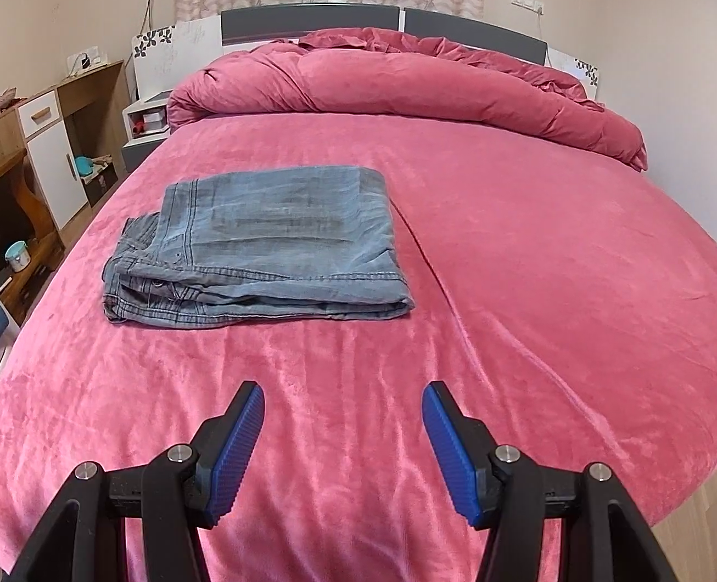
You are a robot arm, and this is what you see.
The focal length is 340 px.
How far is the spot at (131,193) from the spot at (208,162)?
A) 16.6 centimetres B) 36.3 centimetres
A) 16.6 centimetres

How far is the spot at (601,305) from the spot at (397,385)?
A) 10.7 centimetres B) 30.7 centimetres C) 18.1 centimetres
B) 30.7 centimetres

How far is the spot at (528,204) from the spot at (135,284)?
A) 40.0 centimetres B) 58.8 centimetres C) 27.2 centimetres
B) 58.8 centimetres

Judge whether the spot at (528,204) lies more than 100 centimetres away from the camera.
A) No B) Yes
A) No

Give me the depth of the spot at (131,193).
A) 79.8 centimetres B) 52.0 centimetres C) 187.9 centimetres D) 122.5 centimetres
B) 52.0 centimetres

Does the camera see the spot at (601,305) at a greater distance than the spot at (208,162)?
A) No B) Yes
A) No

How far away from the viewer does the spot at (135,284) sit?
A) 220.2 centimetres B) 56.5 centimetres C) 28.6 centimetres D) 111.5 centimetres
C) 28.6 centimetres

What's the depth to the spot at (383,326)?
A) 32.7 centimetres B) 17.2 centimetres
A) 32.7 centimetres

